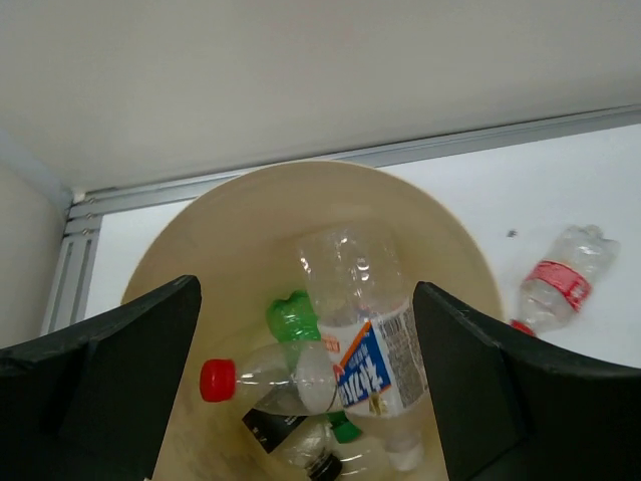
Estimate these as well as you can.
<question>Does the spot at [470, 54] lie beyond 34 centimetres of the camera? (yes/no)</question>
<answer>yes</answer>
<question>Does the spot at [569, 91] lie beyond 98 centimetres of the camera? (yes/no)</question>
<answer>no</answer>
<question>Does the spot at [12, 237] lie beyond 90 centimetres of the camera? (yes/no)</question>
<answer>no</answer>
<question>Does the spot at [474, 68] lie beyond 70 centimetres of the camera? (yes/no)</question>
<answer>no</answer>
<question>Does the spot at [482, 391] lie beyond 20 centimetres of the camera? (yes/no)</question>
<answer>no</answer>
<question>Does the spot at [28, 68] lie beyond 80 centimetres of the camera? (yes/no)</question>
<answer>no</answer>
